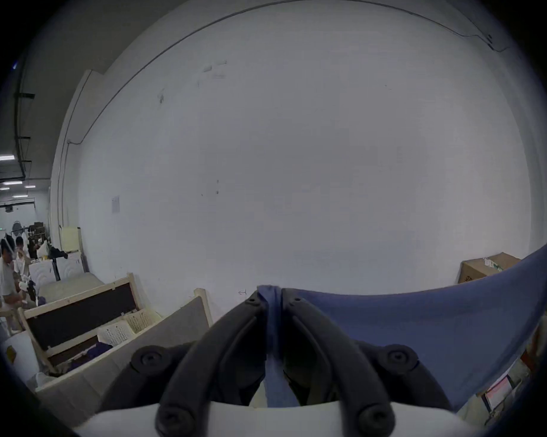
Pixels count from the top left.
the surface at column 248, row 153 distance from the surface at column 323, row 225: 0.482 metres
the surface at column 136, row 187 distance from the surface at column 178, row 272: 0.760 metres
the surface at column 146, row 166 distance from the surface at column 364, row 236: 1.449 metres
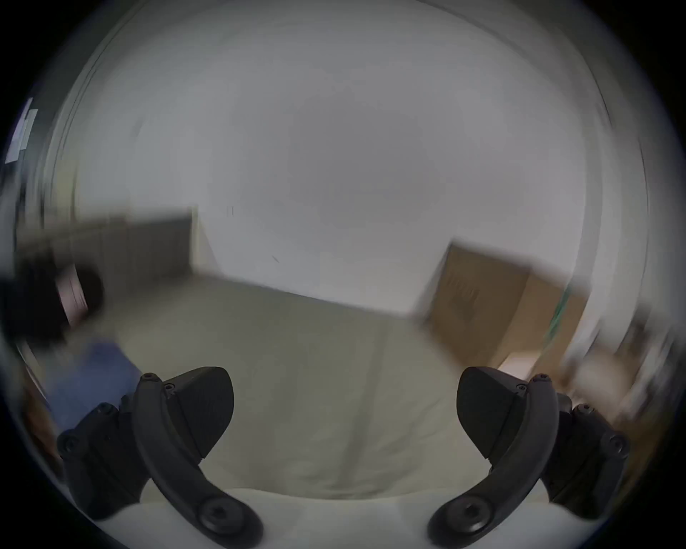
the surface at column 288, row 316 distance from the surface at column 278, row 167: 0.756 metres
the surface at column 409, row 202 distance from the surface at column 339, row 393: 0.899 metres
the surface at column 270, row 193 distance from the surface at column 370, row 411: 1.049 metres
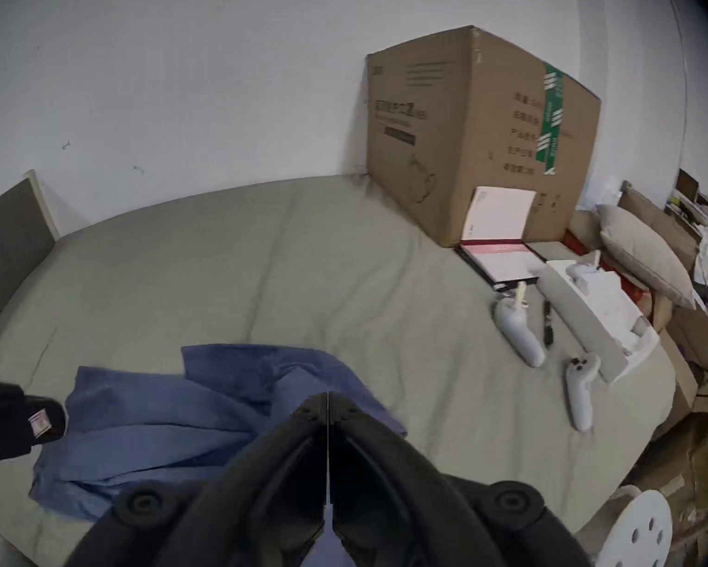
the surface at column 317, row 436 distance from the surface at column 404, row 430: 0.234 metres
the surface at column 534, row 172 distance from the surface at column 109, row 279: 1.071 metres
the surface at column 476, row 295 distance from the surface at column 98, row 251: 1.038 metres
